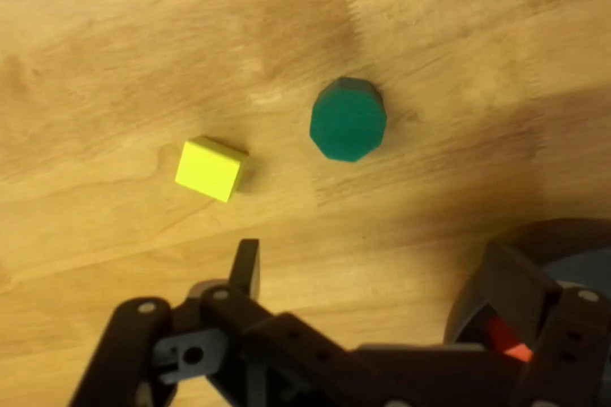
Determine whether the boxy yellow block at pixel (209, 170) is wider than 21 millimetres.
yep

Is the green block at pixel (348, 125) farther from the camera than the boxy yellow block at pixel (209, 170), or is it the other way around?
boxy yellow block

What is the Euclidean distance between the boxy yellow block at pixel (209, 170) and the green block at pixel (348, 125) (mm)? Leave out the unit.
86

